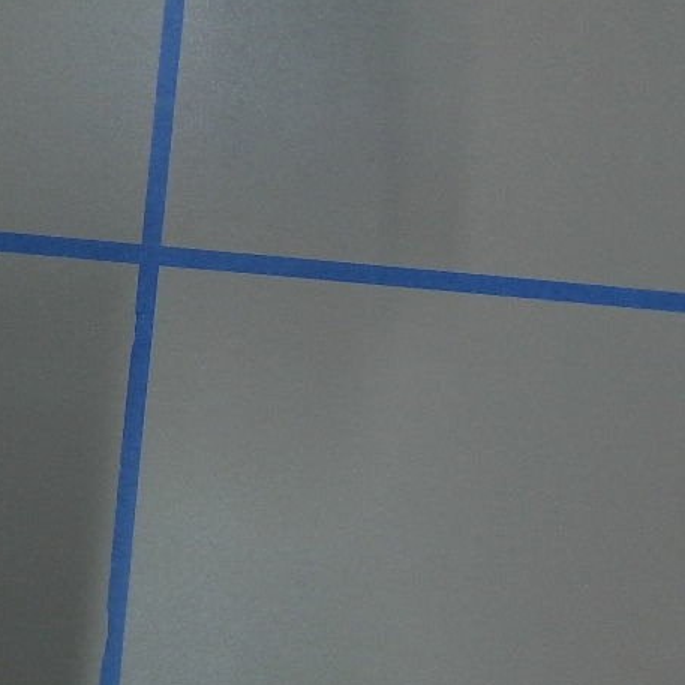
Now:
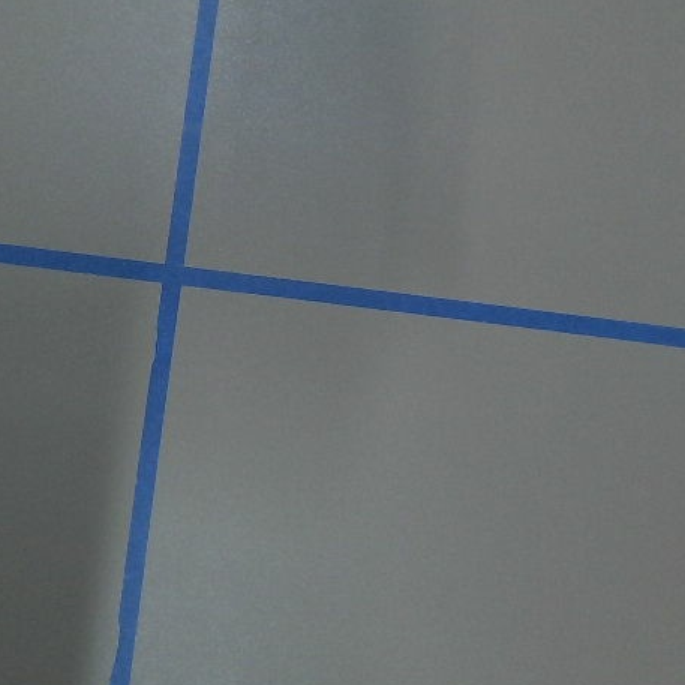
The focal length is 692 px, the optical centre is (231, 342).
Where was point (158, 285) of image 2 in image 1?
[135, 266]
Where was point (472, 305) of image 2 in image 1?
[462, 275]
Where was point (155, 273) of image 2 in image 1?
[132, 254]
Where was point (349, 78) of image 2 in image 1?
[327, 44]
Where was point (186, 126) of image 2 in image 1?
[159, 101]
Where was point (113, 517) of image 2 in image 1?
[98, 505]
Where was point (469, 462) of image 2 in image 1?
[463, 438]
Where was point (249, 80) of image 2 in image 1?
[222, 50]
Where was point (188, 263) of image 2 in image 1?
[165, 242]
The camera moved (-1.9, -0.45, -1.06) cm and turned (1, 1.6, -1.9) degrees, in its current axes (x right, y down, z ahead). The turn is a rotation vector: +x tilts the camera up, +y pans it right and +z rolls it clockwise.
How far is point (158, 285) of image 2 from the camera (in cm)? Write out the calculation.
In image 1: (135, 266)
Lens distortion: small
Corrected for the turn = (135, 266) rotated by (-1, -1.6, 1.9) degrees = (118, 274)
Disparity in x = 118 - 158 = -40 px
Pixels from centre = 118 - 231 = -113 px
Depth = (focal length * move right - pixels from centre * move ahead) / disparity = (692 * (-1.9) - (-113) * (-1.06)) / (-40) = (-1314.8 - 119.78) / (-40) = -1434.58 / (-40) = 35.9 cm
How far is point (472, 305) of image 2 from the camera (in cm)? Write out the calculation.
In image 1: (462, 275)
Lens distortion: small
Corrected for the turn = (462, 275) rotated by (-1, -1.6, 1.9) degrees = (442, 295)
Disparity in x = 442 - 472 = -30 px
Pixels from centre = 442 - 231 = 211 px
Depth = (focal length * move right - pixels from centre * move ahead) / disparity = (692 * (-1.9) - 211 * (-1.06)) / (-30) = (-1314.8 - (-223.66)) / (-30) = -1091.14 / (-30) = 36.4 cm
